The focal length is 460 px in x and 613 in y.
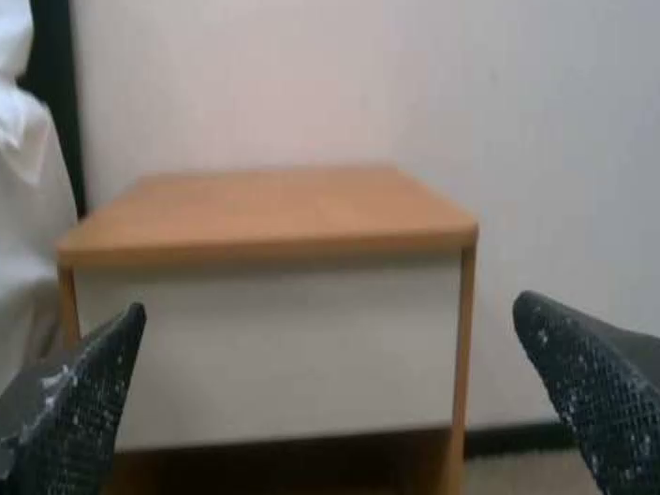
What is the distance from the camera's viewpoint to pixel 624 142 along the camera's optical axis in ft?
2.700

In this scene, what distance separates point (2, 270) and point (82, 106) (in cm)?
32.7

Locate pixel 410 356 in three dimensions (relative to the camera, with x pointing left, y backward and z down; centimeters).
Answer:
(-8.1, -47.0, 8.3)

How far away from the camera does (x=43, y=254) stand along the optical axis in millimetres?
493

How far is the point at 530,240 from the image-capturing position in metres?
0.836

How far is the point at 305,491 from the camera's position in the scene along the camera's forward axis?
0.722 meters

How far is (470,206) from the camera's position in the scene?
80.6 centimetres

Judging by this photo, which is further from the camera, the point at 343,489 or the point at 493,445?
the point at 493,445

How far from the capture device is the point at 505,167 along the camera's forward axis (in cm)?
80.1

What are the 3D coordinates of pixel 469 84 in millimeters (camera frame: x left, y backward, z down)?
(-223, -763, -195)

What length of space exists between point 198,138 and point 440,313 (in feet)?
1.447

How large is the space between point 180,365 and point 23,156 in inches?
9.47

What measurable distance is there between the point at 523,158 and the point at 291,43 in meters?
0.414

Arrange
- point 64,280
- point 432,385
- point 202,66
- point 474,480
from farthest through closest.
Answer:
point 474,480 → point 202,66 → point 432,385 → point 64,280

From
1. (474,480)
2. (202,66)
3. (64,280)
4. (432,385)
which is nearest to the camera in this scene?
(64,280)

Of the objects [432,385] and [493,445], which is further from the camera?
[493,445]

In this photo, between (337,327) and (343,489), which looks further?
(343,489)

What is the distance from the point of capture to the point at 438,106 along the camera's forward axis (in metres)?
0.763

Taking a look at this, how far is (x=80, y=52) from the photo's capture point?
66.3 centimetres

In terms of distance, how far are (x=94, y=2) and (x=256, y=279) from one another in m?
0.457

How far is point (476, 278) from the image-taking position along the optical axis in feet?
2.745

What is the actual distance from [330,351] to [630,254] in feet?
2.246

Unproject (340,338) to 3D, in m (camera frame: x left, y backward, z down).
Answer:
(-0.010, -0.455, 0.068)
